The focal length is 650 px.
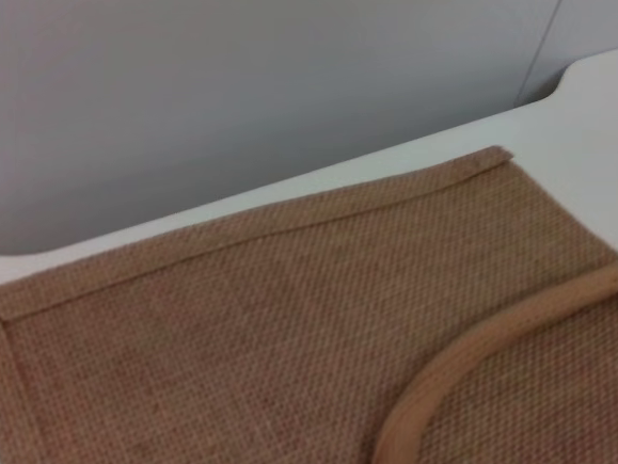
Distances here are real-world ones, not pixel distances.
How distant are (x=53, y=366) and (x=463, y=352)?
0.155 m

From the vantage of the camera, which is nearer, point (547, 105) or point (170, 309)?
point (170, 309)

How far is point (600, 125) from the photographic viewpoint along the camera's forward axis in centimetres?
37.7

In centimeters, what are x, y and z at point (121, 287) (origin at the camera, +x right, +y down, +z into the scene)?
(-7.5, 2.2, 26.0)

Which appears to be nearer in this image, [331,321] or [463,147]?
[331,321]

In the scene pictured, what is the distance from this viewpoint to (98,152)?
0.300m

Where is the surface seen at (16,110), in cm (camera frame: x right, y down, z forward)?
(-11.9, -5.0, 26.6)

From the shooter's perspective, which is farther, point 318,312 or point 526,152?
point 526,152

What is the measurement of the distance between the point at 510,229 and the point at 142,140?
0.177 m

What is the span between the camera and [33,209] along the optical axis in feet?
1.008

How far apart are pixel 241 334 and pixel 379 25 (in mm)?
171

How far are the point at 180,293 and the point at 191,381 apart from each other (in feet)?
0.122

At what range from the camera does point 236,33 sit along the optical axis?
0.948ft

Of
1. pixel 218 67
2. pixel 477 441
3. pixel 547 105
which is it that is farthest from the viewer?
pixel 547 105

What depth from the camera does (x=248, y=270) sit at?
27.1 cm

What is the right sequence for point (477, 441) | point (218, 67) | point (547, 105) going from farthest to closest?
point (547, 105), point (218, 67), point (477, 441)

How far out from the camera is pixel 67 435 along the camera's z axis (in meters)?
0.225

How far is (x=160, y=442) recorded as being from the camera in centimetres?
22.7

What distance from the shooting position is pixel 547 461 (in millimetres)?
238

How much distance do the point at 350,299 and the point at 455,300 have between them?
0.044 m

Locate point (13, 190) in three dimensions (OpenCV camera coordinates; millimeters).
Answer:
(-134, -19, 295)

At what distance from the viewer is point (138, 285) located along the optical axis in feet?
0.857

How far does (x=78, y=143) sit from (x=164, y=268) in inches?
2.94
